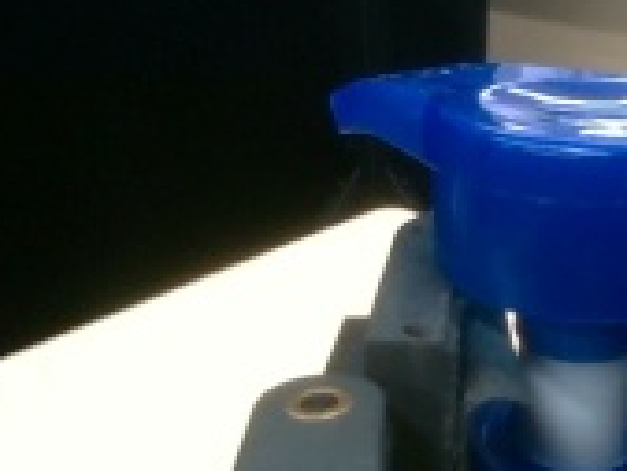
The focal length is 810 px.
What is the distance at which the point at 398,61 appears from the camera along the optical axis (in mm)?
1606

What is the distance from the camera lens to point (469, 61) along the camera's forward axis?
58.87 inches

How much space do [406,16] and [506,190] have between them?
1538 millimetres

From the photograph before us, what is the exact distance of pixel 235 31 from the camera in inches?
59.20

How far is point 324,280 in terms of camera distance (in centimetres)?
65.8

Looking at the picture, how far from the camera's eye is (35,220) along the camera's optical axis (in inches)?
55.20

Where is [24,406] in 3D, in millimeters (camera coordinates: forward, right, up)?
(553, -174, -106)

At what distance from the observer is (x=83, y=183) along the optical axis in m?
1.43

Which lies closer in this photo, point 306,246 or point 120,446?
point 120,446

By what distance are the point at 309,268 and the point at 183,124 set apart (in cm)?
88.3

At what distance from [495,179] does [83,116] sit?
1.38m

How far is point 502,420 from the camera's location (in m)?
0.09

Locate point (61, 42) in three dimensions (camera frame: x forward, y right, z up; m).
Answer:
(1.335, -0.373, 0.296)

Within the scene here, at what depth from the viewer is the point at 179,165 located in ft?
5.01

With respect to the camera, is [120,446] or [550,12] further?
[550,12]

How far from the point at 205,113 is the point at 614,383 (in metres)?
1.48

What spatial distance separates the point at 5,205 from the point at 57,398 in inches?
34.48

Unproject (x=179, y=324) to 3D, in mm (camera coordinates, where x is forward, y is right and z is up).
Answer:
(619, -92, -64)

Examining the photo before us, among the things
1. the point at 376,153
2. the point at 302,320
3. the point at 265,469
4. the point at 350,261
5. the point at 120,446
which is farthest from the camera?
the point at 376,153

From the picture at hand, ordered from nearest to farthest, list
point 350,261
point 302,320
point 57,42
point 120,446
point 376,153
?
point 120,446
point 302,320
point 350,261
point 57,42
point 376,153

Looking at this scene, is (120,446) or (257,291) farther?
(257,291)

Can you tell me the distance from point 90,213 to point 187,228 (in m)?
0.18

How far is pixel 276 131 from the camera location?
1.62m
